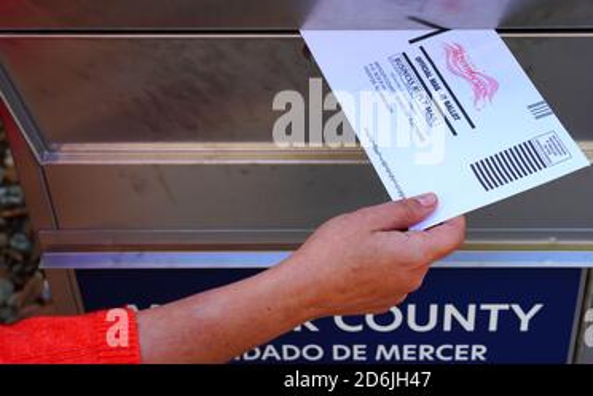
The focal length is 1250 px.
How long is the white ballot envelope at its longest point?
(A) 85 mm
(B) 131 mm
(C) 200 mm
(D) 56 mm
C
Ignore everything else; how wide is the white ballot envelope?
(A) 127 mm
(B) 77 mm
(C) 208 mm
A
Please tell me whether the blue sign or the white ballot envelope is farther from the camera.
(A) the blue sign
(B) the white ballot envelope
A
